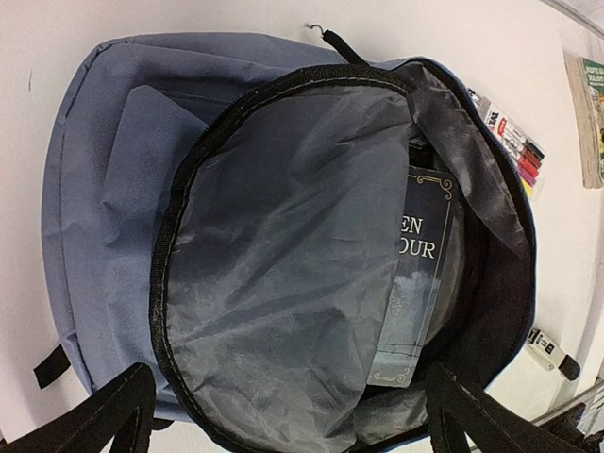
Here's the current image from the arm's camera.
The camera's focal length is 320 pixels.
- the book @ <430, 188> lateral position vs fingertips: right: 4.7 inches
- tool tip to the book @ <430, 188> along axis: 7.5 inches
